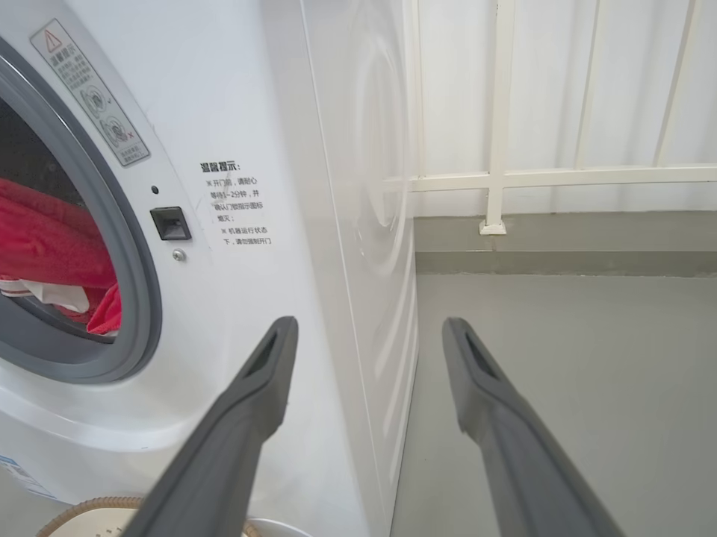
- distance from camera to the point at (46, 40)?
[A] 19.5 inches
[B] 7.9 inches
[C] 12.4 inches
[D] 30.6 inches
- [B] 7.9 inches
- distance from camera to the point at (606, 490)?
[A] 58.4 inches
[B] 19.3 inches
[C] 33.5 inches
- [B] 19.3 inches
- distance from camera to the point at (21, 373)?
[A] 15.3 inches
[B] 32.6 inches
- [A] 15.3 inches
